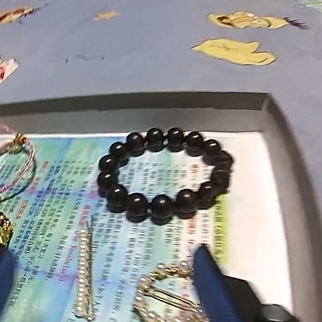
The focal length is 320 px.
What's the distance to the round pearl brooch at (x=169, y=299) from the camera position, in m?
0.146 m.
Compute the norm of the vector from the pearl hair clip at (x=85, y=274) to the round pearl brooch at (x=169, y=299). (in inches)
1.9 in.
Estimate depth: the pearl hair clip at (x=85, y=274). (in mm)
159 mm.
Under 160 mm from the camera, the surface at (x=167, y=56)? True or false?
False.
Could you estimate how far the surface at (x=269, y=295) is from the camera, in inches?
5.6 in.
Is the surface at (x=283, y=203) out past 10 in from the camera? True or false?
False.
